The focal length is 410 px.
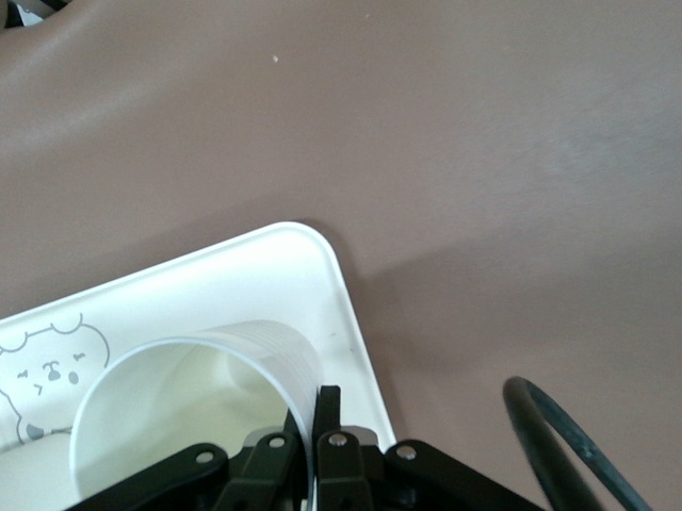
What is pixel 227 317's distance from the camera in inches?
11.27

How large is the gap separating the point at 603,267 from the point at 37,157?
0.398m

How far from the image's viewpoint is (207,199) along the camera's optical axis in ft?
0.938

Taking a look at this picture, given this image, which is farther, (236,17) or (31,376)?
(31,376)

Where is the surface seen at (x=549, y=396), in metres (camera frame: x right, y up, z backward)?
(0.127, -0.086, -0.253)

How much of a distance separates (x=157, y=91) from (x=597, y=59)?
0.284 metres

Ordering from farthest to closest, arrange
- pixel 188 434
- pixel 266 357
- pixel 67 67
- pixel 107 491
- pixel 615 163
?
1. pixel 67 67
2. pixel 615 163
3. pixel 188 434
4. pixel 266 357
5. pixel 107 491

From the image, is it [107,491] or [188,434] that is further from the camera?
[188,434]

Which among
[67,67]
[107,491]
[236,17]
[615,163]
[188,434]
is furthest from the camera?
[67,67]

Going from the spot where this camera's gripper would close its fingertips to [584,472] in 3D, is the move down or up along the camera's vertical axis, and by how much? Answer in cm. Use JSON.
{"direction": "down", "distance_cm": 4.8}

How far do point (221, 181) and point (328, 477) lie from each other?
230 millimetres

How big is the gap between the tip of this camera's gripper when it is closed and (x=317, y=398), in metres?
0.013

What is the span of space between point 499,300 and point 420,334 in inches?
2.11

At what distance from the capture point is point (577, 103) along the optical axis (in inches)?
9.60

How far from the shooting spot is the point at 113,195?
0.297 metres

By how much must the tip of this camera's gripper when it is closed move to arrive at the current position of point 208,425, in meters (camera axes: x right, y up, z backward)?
(-0.050, -0.016, -0.020)

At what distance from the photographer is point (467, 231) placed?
0.258 meters

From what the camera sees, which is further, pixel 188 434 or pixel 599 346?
pixel 599 346

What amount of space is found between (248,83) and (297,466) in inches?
9.58

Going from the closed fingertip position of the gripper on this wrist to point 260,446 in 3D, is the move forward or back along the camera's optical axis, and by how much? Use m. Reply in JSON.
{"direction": "back", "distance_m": 0.048}

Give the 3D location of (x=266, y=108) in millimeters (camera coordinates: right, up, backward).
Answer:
(-51, 100, -276)

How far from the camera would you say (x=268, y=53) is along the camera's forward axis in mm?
274

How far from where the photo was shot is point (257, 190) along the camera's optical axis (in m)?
0.279

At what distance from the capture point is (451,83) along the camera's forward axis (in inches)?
10.05

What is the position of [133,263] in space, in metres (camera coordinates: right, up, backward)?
(-0.152, -0.005, -0.298)

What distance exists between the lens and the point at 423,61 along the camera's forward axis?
0.257 meters

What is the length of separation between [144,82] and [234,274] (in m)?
0.151
